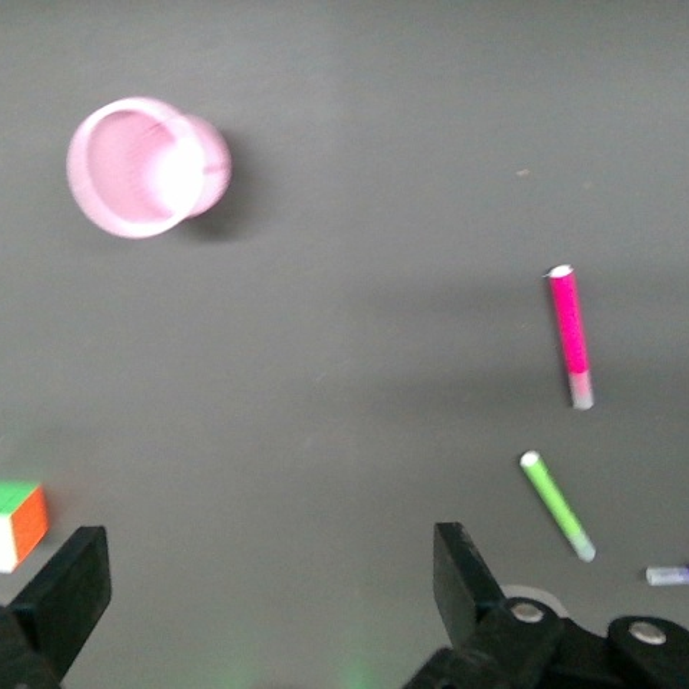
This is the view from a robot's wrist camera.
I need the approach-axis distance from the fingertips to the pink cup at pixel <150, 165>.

32.7 centimeters

